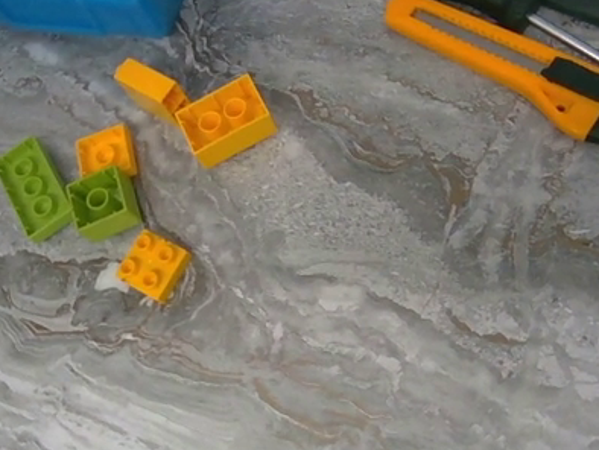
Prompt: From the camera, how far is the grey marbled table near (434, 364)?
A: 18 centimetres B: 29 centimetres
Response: B

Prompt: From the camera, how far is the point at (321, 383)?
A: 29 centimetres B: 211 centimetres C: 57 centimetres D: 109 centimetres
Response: A

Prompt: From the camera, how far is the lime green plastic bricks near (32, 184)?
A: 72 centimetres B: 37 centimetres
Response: B

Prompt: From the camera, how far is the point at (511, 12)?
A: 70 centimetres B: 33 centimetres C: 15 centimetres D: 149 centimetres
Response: B

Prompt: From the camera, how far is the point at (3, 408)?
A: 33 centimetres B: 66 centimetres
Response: A

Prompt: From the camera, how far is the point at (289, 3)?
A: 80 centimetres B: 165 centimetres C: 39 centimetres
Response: C

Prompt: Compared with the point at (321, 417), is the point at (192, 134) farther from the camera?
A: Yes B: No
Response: A

